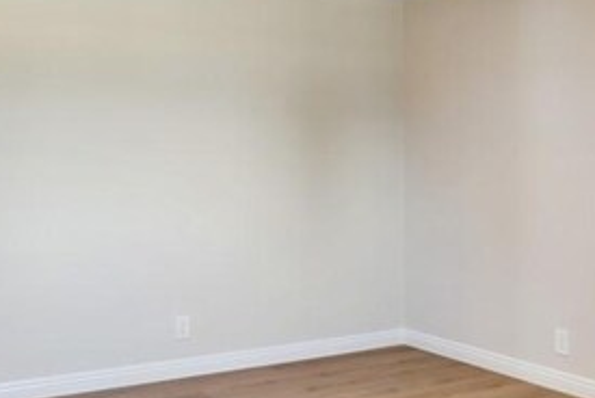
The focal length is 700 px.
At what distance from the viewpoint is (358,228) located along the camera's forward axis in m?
4.80

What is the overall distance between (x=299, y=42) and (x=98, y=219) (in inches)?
68.5

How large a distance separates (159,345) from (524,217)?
87.8 inches

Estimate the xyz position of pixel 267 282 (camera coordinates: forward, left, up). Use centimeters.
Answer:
(443, 20, -53)

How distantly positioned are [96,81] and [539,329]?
2.84 metres

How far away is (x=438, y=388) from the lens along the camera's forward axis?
156 inches

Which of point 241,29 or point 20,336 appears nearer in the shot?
point 20,336

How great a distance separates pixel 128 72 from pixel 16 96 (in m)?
0.63

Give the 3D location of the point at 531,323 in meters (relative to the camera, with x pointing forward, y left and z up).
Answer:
(4.10, -1.32, -0.71)

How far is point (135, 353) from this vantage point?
3953 mm

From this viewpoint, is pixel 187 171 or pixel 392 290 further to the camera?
pixel 392 290

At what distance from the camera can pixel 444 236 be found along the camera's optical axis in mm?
4658

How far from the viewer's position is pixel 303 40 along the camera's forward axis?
455 cm

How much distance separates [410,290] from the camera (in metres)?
4.97

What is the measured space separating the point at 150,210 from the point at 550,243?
225 cm

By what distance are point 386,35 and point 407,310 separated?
1.93 meters

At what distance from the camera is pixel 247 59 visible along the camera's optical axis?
4.32 metres

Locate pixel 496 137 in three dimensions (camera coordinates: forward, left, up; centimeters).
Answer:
(427, -118, 37)

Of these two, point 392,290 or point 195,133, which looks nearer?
point 195,133

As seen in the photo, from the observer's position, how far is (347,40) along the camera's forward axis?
473 centimetres

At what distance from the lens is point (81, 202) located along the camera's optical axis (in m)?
3.75
